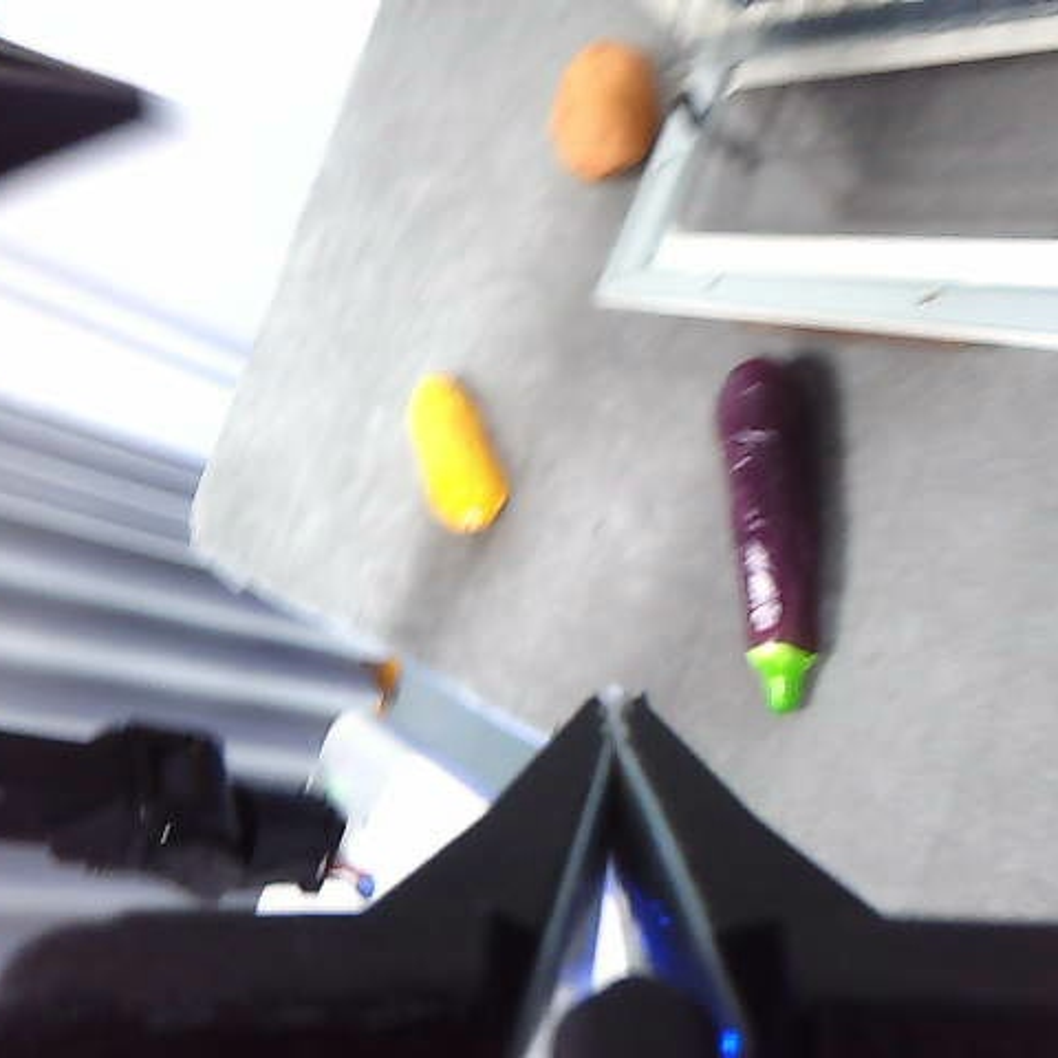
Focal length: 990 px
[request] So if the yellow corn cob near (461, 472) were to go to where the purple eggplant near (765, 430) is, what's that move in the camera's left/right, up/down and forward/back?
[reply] 165 millimeters to the right; 12 millimeters up; 147 millimeters back
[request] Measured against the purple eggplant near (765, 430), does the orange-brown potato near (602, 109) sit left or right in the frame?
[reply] left
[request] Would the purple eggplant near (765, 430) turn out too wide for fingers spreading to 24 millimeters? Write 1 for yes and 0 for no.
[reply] 1
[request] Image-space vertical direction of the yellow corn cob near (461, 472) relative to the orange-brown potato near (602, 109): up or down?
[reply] down
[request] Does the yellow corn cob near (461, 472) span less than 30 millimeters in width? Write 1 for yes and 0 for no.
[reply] 0
